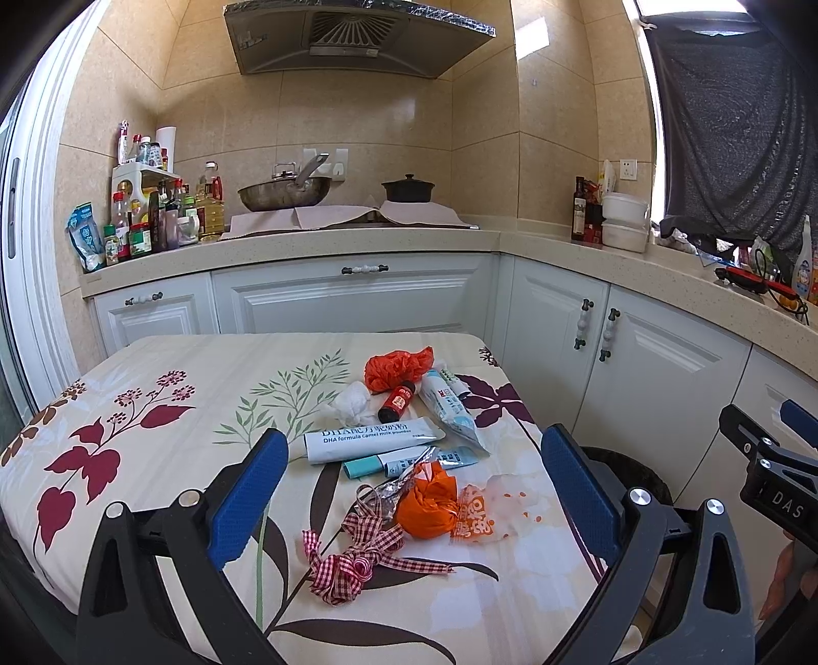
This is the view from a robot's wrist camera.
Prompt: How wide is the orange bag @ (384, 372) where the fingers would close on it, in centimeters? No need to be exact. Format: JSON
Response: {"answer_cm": 4}

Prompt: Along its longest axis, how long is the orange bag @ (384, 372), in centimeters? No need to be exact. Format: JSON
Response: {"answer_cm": 9}

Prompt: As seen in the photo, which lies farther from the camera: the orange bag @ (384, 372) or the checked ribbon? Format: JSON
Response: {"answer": "orange bag"}

